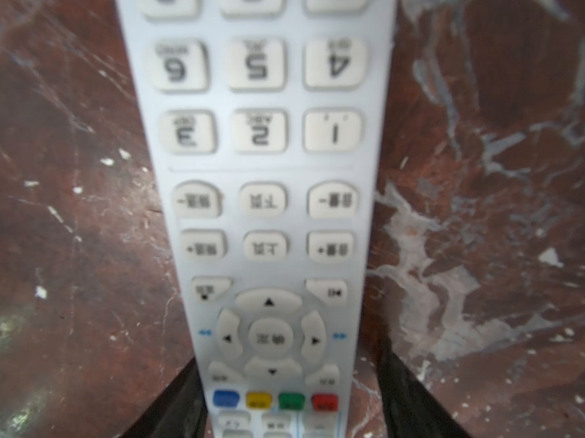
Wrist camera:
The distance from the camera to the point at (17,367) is 10.5 centimetres.
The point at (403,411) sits 7.2 centimetres from the camera.
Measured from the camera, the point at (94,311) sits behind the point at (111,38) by 3.0 centimetres.
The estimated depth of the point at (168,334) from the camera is 9.5 centimetres.
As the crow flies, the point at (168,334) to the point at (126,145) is 6.7 centimetres.
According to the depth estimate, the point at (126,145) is 7.2 centimetres from the camera.
